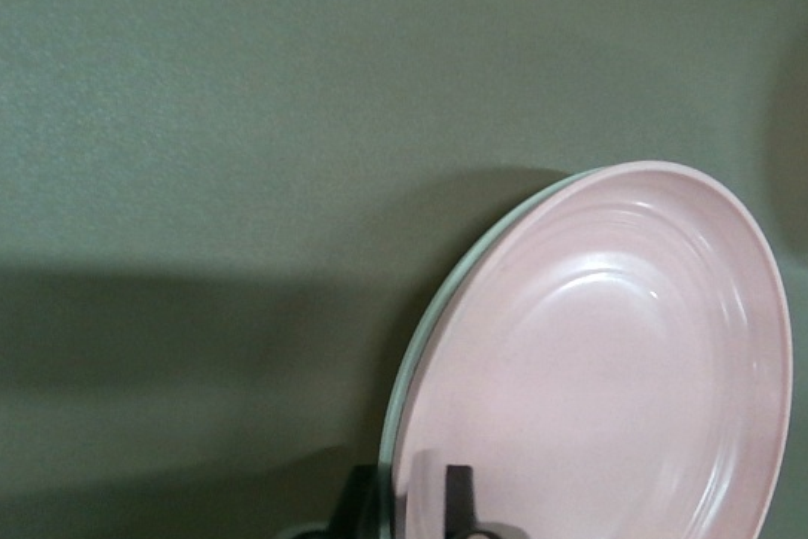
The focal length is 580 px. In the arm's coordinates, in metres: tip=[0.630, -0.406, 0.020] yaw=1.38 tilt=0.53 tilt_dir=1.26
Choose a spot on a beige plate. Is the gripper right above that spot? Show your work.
Beige plate: at (399, 410)
Where the gripper would land: (401, 489)
Error right in the picture ≈ 0.001 m
Error up in the picture ≈ 0.025 m
Picture right, in the arm's axes = (cos(yaw), sin(yaw)) = (cos(1.38), sin(1.38)) = (0.190, 0.982)
Picture up, in the arm's axes = (-sin(yaw), cos(yaw)) = (-0.982, 0.190)
Move = error right * picture right + error up * picture up = 0.001 * (0.190, 0.982) + 0.025 * (-0.982, 0.190) = (-0.024, 0.006) m
New position = tip + move = (0.630, -0.406) + (-0.024, 0.006) = (0.606, -0.400) m
Length of the move = sqrt((-0.024)^2 + 0.006^2) = 0.025 m
Lined up (within 0.02 m)? 0.025 >= 0.02, so no
